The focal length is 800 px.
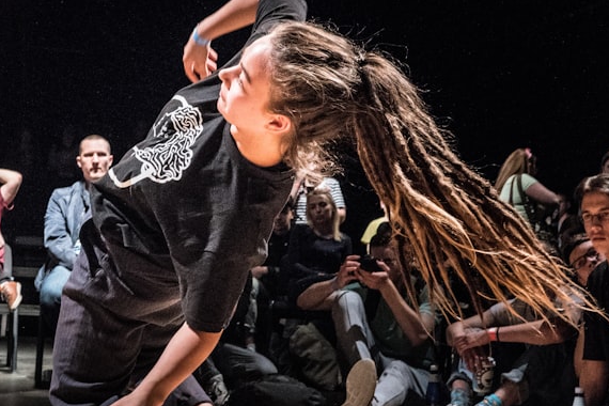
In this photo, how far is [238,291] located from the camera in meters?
1.44

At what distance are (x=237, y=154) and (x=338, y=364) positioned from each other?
2.47 metres

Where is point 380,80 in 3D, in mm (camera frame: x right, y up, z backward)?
(132, 212, -1410)

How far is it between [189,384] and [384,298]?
1921mm

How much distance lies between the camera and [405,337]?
12.7ft

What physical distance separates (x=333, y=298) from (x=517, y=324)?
2.87ft

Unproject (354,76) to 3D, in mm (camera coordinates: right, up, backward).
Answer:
(85, 218, -1401)

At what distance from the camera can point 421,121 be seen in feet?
4.75

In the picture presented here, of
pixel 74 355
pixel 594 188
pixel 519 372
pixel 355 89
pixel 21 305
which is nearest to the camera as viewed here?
pixel 355 89

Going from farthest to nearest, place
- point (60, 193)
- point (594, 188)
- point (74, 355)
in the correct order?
point (60, 193)
point (594, 188)
point (74, 355)

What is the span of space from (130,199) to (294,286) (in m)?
2.46

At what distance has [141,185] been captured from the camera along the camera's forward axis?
158 cm

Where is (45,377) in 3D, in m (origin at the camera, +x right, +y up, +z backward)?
(-1.46, -0.99, -4.46)

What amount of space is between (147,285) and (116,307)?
0.27ft

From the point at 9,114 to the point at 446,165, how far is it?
6.17 metres

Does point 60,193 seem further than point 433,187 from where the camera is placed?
Yes

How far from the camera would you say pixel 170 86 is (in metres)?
7.20

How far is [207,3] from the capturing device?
705 cm

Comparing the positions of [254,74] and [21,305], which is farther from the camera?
[21,305]

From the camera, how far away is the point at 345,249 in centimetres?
435

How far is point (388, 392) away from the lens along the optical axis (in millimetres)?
3417

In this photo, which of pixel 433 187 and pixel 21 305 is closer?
pixel 433 187

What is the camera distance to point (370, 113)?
55.1 inches
